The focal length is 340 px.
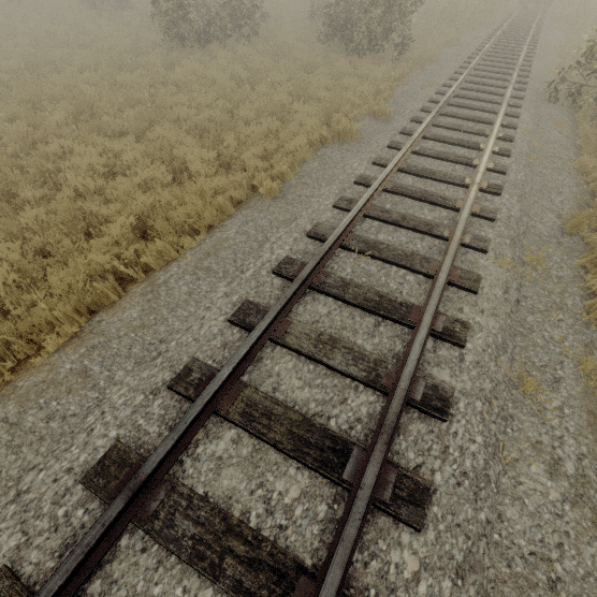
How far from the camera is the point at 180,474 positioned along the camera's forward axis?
281 centimetres

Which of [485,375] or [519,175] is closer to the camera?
[485,375]

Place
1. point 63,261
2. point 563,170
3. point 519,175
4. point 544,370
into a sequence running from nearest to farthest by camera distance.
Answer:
point 544,370, point 63,261, point 519,175, point 563,170

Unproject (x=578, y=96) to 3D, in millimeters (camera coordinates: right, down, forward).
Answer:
(8805, -6370, 11051)

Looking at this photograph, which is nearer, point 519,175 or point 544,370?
point 544,370

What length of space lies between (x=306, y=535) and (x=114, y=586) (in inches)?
53.2

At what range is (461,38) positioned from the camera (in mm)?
19564

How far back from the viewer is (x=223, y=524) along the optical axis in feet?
8.29

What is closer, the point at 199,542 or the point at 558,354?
the point at 199,542

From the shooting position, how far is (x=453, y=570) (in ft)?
8.10

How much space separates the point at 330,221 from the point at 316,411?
130 inches

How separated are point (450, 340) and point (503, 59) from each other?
55.7 feet

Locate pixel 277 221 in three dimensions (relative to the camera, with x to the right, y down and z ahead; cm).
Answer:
(-36, -129, 579)

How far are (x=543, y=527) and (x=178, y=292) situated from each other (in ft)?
14.5

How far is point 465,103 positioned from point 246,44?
11.9 meters

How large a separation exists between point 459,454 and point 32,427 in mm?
3917

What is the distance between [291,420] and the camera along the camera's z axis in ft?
10.2

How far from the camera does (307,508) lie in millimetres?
2680

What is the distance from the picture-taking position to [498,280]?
4.74m

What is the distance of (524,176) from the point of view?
7158 millimetres

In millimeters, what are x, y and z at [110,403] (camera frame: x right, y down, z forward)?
(-1832, 1018, 3296)

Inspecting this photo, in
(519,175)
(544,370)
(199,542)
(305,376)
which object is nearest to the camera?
(199,542)

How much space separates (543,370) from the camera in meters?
3.88
